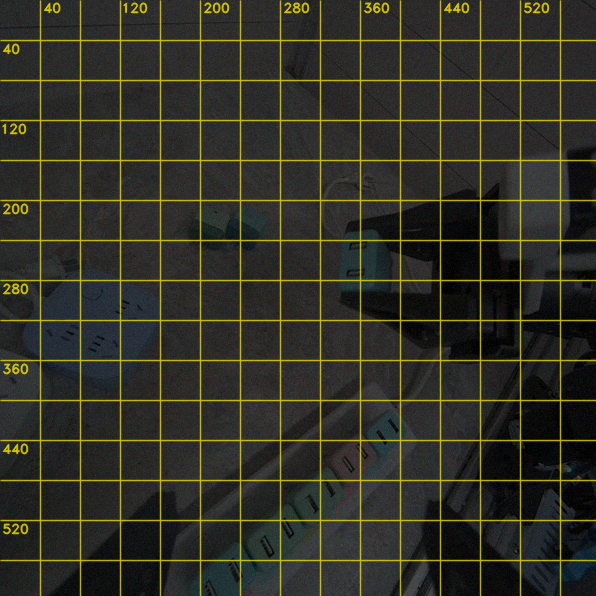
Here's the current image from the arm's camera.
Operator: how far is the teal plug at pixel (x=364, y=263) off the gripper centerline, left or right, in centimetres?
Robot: right: 4.5 centimeters
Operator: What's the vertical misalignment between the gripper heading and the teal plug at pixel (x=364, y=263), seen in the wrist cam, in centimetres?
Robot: up: 1.9 centimeters
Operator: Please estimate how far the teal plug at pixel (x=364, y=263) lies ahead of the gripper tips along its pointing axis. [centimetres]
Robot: 14.8 centimeters
